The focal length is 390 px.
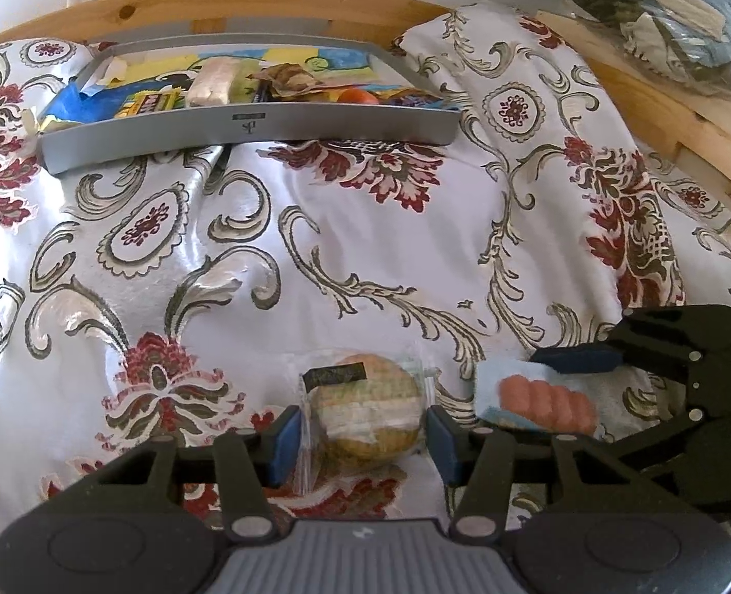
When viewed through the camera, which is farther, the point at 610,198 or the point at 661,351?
the point at 610,198

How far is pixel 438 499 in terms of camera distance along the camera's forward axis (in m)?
0.148

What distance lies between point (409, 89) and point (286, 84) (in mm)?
122

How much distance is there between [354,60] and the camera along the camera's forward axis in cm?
43.9

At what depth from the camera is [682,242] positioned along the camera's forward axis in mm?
231

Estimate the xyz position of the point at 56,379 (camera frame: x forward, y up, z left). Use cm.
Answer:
(14.9, -4.0, 16.3)

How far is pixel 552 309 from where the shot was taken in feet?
0.816

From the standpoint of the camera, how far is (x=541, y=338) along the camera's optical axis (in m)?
0.232

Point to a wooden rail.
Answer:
(206, 6)

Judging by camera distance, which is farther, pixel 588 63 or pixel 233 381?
pixel 588 63

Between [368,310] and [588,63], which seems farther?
[588,63]

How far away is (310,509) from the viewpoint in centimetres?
13.8

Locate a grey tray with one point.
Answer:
(258, 130)

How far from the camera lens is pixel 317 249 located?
0.234 m

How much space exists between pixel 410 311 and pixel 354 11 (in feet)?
1.466

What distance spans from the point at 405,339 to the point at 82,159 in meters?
0.270

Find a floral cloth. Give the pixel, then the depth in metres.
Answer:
(361, 253), 0.251 metres

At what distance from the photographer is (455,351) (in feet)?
0.710

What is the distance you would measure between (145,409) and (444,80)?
0.383 metres

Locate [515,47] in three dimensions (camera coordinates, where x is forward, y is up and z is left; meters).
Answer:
(0.340, 0.286, -0.167)
